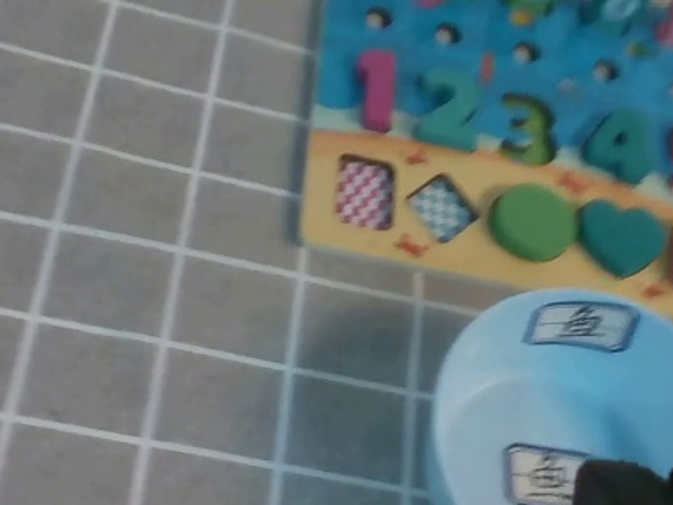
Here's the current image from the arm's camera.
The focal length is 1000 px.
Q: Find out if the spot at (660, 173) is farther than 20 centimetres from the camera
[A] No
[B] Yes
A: B
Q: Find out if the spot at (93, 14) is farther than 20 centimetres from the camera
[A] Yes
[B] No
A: A
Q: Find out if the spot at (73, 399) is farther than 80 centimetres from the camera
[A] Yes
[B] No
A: B
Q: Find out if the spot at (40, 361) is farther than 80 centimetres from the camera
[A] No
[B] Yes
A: A
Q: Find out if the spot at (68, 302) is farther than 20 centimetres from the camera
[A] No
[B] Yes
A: B
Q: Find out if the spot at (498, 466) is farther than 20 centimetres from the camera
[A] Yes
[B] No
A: A
